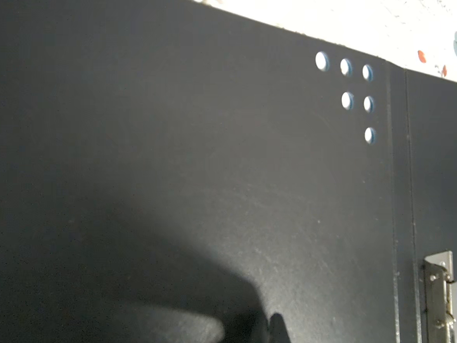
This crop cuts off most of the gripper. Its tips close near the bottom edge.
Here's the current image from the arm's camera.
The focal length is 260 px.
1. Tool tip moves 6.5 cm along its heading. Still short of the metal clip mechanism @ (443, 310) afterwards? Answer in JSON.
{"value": false}
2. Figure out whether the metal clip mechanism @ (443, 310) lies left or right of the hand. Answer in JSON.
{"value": "right"}
